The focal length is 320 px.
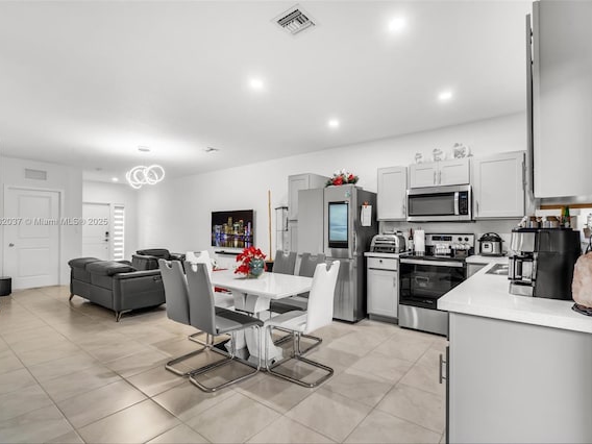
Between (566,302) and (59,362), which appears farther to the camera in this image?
(59,362)

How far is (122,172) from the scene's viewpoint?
8.07 m

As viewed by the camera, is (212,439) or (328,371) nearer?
(212,439)

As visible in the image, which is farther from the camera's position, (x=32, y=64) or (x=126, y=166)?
(x=126, y=166)

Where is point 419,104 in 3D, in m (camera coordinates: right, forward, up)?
(1.42, 3.62, 1.34)

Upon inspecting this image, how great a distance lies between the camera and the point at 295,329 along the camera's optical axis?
263 centimetres

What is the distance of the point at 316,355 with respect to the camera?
3.21 m

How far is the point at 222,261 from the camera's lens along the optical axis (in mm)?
7410

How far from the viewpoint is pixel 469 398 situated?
1264 millimetres

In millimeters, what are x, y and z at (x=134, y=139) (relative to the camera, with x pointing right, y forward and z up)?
(-2544, 5163, 1310)

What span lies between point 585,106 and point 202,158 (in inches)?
244

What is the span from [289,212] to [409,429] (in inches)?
151

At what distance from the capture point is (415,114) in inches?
154

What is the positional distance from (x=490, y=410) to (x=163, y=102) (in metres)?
3.96

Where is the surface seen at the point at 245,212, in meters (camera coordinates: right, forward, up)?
(-1.08, 6.95, 0.21)

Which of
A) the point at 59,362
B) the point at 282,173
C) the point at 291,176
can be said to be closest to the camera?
the point at 59,362

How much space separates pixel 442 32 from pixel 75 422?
372cm

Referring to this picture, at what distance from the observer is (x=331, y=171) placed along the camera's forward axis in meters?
5.62

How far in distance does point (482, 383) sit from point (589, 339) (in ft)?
1.31

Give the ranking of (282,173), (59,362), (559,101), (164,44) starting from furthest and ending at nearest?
(282,173)
(59,362)
(164,44)
(559,101)

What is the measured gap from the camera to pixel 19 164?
688cm

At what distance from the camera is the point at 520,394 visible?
1.17 meters

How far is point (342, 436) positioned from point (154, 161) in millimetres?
6407
